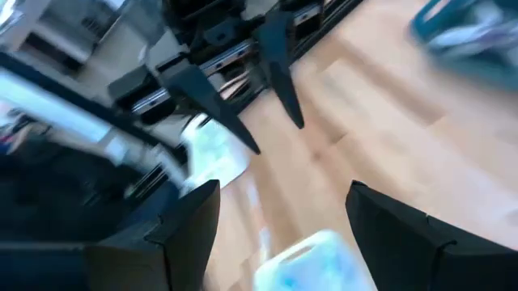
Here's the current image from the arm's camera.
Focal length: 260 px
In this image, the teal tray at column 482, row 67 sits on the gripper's right.
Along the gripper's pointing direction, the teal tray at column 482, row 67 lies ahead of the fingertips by 306 mm.
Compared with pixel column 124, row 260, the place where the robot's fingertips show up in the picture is higher.
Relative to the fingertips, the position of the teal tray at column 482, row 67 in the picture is higher.
